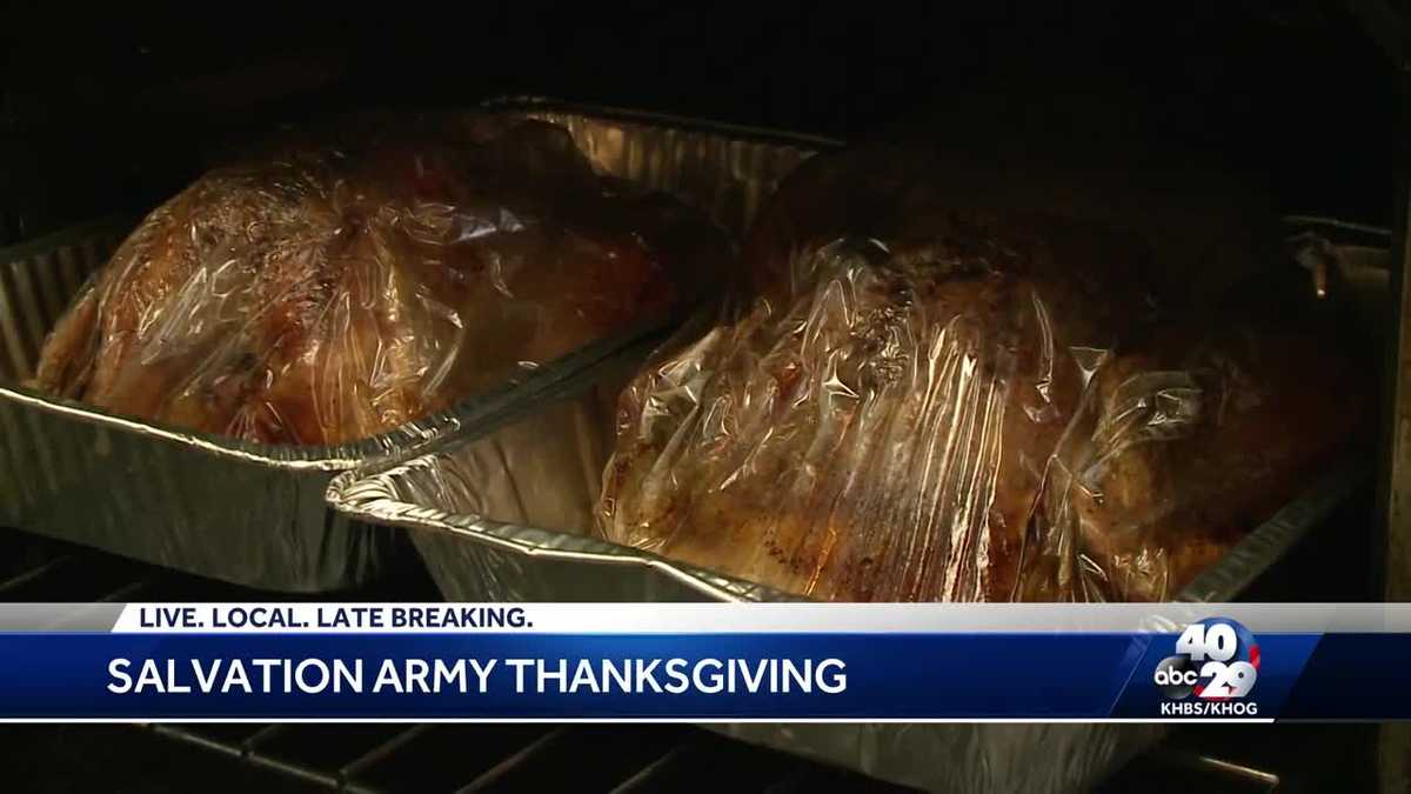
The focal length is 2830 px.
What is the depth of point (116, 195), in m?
1.534
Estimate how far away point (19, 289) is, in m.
1.443
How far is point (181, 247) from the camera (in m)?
1.394
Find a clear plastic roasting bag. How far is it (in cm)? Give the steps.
Pixel: (965, 407)
Endpoints: (621, 413), (1366, 413)
Size in pixels = 1366 - 621 = 745 px
Actual size ~ 31.8 cm
Depth = focal length * actual size / size in pixels = 2830 * 31.8 / 745 = 120.8 cm
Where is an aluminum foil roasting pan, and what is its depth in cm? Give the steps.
Pixel: (640, 575)
Endpoints: (329, 498), (1239, 596)
Size in pixels = sqrt((1239 - 329)**2 + (596 - 498)**2) = 915 px
Actual size ~ 36.5 cm
Depth = focal length * actual size / size in pixels = 2830 * 36.5 / 915 = 112.9 cm
